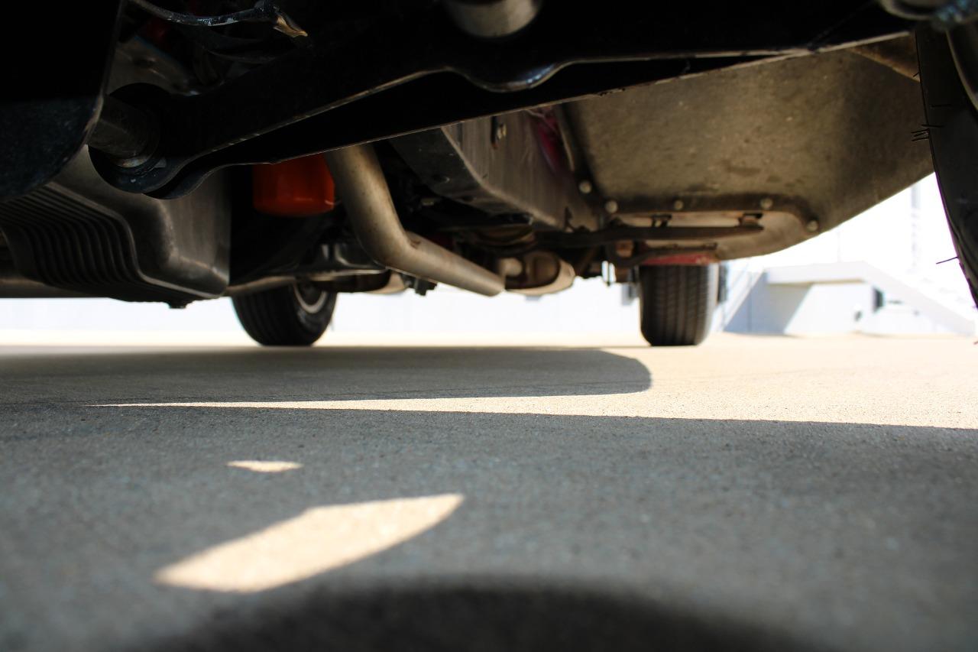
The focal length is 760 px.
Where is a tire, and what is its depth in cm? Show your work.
Location: (286, 314)
Edge pixels: (238, 318), (331, 311)
Apparent size = sqrt((331 - 238)^2 + (318 - 311)^2) = 93 px
True size: about 32.9 cm
Depth = focal length * true size / apparent size = 760 * 32.9 / 93 = 268.9 cm
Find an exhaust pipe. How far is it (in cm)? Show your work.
Location: (390, 230)
Edge pixels: (325, 160), (494, 295)
Apparent size = sqrt((494 - 325)^2 + (295 - 160)^2) = 216 px
True size: about 35.9 cm
Depth = focal length * true size / apparent size = 760 * 35.9 / 216 = 126.3 cm
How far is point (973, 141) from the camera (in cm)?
80.8
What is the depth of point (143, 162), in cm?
89.0
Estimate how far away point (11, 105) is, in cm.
80.3
